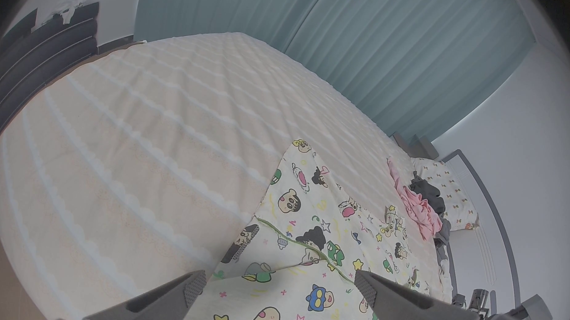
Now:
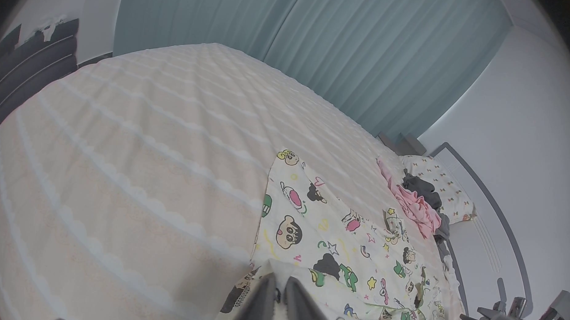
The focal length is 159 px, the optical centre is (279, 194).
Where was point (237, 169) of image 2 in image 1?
[264, 160]
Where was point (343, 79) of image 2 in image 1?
[362, 77]
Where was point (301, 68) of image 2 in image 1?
[322, 62]
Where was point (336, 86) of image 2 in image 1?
[355, 83]
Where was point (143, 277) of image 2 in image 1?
[190, 240]
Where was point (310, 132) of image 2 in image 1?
[326, 129]
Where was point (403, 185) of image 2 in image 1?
[410, 187]
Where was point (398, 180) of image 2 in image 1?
[406, 182]
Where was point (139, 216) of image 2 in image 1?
[186, 193]
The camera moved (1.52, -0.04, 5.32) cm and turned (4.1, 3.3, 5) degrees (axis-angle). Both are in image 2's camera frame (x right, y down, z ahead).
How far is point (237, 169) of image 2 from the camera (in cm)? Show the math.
Match in image 1: (264, 160)
Lens distortion: small
Corrected for the turn = (264, 160) rotated by (-4.1, -3.3, -5) degrees = (253, 173)
Parallax in x = 253 − 237 = 16 px
Pixels from centre = 253 − 279 = -26 px
Depth = (focal length × move right − pixels from centre × move ahead) / parallax = (159 × 1.52 − (-26) × 5.32) / 16 = (241.68 − (-138.32)) / 16 = 380 / 16 = 23.8 cm
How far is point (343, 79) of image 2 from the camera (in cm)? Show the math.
Match in image 1: (362, 77)
Lens distortion: too large to triangulate
Depth by eye ≈ 106.1 cm
